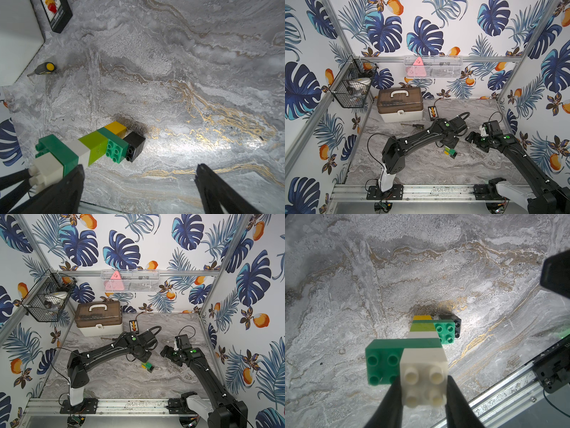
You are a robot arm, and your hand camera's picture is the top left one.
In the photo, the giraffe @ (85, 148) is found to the left of the gripper.
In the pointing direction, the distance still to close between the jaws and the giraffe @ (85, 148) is 7.6 cm.
